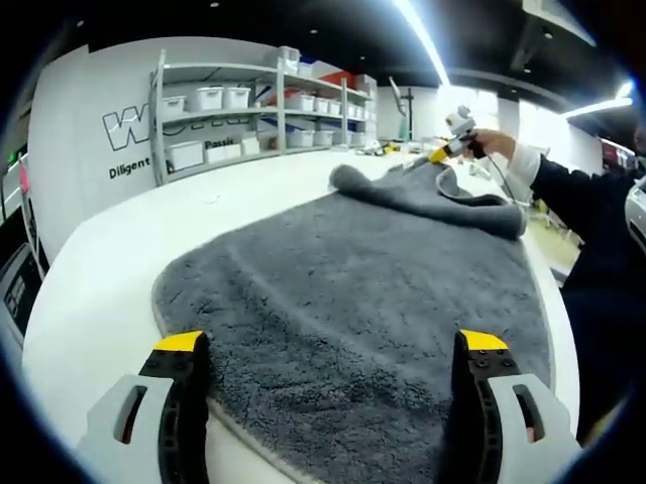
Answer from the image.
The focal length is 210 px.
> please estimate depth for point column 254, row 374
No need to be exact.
0.1 metres
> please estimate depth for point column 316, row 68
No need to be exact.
3.3 metres
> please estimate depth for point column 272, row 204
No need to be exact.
0.3 metres
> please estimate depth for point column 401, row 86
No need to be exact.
4.8 metres
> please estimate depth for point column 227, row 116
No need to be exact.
2.2 metres
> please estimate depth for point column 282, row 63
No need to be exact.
2.0 metres
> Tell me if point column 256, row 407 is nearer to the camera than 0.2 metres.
yes
